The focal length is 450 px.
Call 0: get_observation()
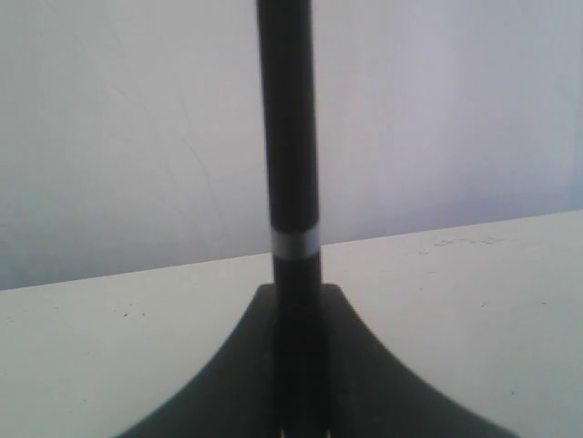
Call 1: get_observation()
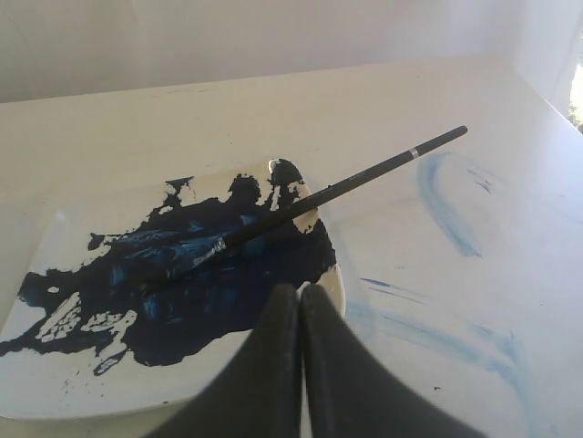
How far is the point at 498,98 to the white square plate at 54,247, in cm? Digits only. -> 52.3
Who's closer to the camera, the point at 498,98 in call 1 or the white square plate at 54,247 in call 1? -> white square plate at 54,247 in call 1
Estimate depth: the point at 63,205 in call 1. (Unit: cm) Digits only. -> 44.5
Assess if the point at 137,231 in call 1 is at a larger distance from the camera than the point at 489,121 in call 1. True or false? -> False
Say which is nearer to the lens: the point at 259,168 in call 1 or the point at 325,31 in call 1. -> point at 259,168 in call 1
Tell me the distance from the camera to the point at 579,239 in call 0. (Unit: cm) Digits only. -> 47.8
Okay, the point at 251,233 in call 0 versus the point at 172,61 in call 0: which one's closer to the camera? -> point at 172,61 in call 0
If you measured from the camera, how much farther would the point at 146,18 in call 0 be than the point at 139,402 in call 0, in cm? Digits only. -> 10.6
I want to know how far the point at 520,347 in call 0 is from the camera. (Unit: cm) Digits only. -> 36.9
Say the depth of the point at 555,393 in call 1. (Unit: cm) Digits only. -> 25.6
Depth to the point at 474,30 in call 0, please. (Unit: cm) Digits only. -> 48.6
